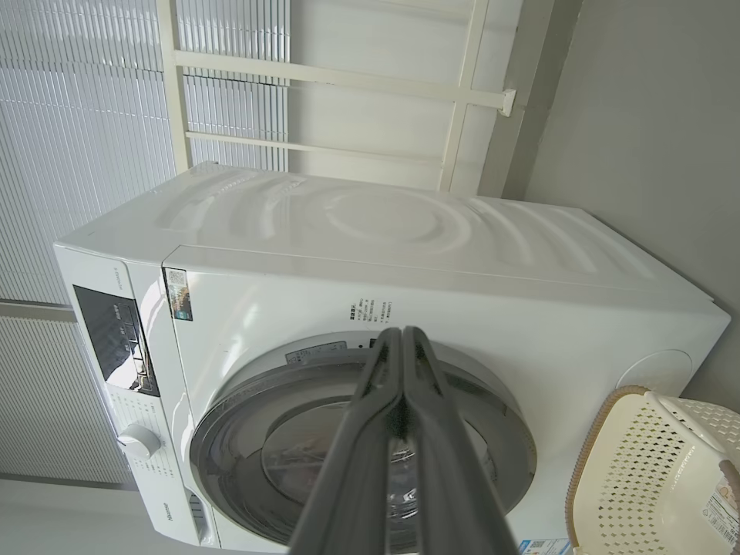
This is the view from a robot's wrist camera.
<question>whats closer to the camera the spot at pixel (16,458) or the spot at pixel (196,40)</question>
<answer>spot at pixel (196,40)</answer>
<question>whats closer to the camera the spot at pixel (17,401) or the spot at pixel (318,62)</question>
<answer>spot at pixel (318,62)</answer>
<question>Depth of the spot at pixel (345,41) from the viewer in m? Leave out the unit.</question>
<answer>1.3</answer>
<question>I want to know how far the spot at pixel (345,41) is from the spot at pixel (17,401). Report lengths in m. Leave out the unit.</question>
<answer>2.3</answer>
